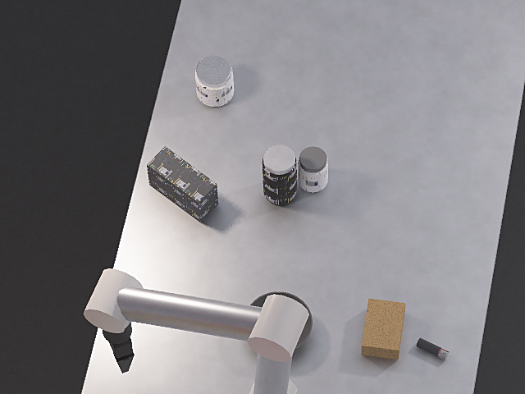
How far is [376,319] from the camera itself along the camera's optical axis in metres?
4.887

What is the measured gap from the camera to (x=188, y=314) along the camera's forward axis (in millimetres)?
4397

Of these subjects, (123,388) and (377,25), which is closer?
(123,388)

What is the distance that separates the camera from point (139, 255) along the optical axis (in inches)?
197.88

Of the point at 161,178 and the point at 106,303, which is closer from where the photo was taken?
the point at 106,303

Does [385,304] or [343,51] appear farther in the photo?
[343,51]

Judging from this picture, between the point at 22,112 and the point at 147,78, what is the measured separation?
361 millimetres

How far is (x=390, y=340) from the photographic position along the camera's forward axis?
4863 mm

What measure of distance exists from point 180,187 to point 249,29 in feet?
1.664

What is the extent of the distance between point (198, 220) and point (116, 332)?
59.1cm

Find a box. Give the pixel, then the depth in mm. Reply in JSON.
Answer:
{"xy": [383, 328], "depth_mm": 4876}

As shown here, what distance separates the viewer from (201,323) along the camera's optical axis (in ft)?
14.384

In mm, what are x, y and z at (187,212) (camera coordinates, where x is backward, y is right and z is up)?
(-5070, -168, -34)

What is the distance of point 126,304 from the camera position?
4.470 m

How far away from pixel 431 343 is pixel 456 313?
0.331ft

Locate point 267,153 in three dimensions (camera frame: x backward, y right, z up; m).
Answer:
(-4.970, 0.010, 0.095)

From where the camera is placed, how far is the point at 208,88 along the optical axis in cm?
513.7

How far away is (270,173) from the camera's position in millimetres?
4967
